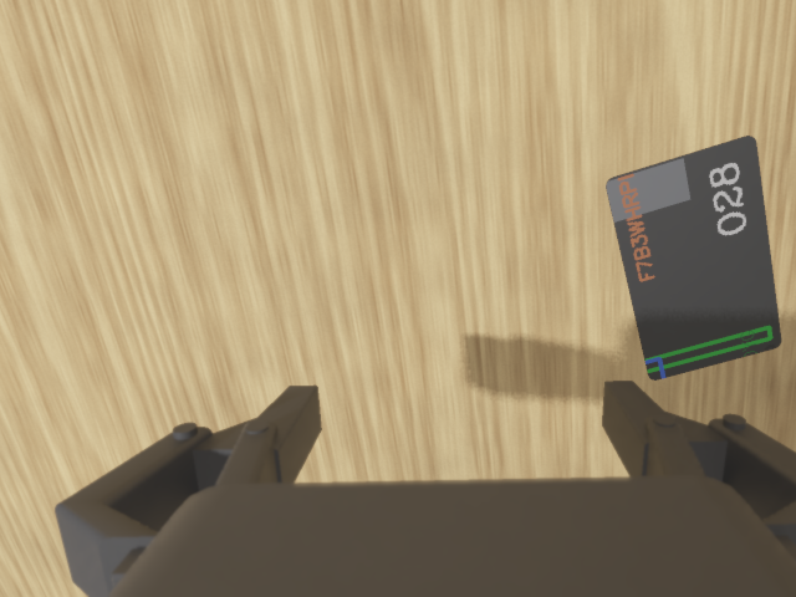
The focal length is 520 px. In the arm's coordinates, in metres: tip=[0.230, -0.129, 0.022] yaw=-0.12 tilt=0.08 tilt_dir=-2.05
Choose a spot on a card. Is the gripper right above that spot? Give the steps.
Card: at (698, 258)
Going straight down, the gripper lands at: (466, 312)
Gap right in the image: about 0.088 m
Gap up in the image: about 0.022 m
Image right, in the arm's axes = (cos(yaw), sin(yaw)) = (cos(-0.12), sin(-0.12)) = (0.993, -0.120)
Image up, in the arm's axes = (-sin(yaw), cos(yaw)) = (0.120, 0.993)
Move = gap right * image right + gap up * image up = 0.088 * (0.993, -0.120) + 0.022 * (0.120, 0.993) = (0.090, 0.011) m
Goal = tip + move = (0.230, -0.129) + (0.090, 0.011) = (0.320, -0.118) m
Distance to move = sqrt(0.090^2 + 0.011^2) = 0.091 m
Lined up (within 0.02 m)? 0.091 >= 0.02, so no
